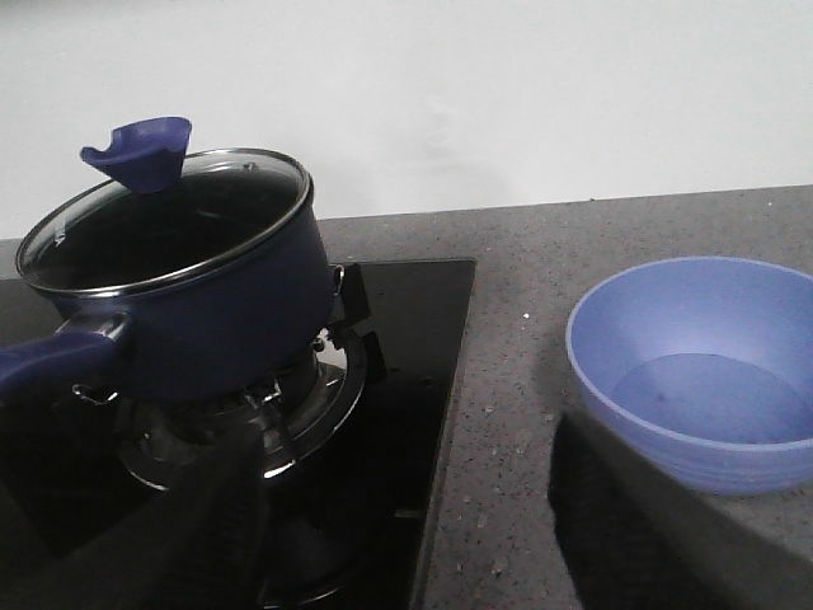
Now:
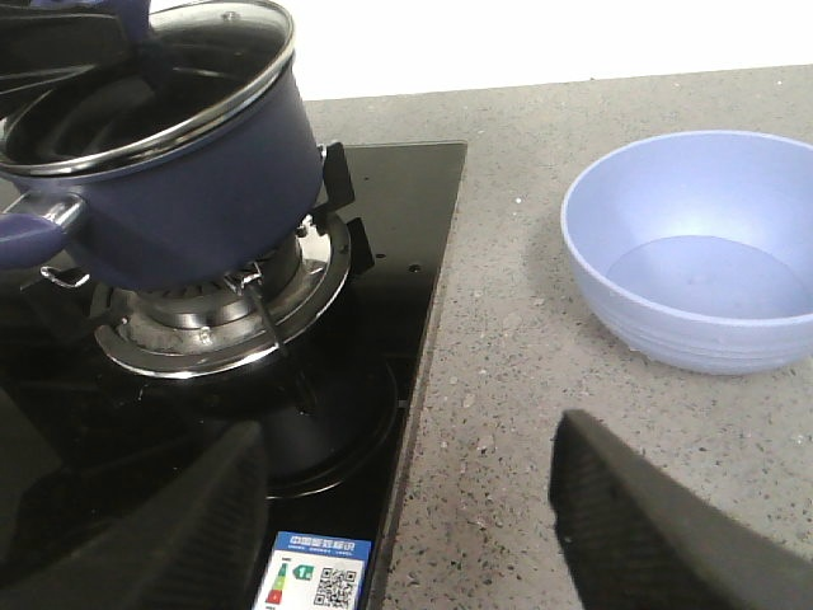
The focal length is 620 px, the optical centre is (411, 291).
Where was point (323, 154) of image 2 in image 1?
[340, 274]
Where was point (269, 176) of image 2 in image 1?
[293, 300]
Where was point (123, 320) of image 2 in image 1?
[146, 436]
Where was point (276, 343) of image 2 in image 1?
[292, 459]
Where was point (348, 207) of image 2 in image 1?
[364, 322]
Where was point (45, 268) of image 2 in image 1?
[76, 386]
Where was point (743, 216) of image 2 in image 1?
[742, 335]
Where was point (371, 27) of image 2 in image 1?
[386, 155]
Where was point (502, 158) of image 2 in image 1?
[509, 274]
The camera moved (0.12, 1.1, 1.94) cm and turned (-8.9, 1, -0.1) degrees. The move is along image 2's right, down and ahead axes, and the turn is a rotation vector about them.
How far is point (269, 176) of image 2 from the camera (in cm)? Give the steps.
Same point in image 1: (293, 300)
Lens distortion: small
Corrected for the turn = (293, 300) rotated by (8.9, -1, 0.1) degrees = (281, 203)
Disparity in y = 203 - 176 = 27 px
Pixels from centre = 203 - 291 = -88 px
Depth = (focal length * move down - pixels from centre * move ahead) / disparity = (620 * 1.1 - (-88) * 1.94) / 27 = (682 - (-170.72)) / 27 = 852.72 / 27 = 31.6 cm
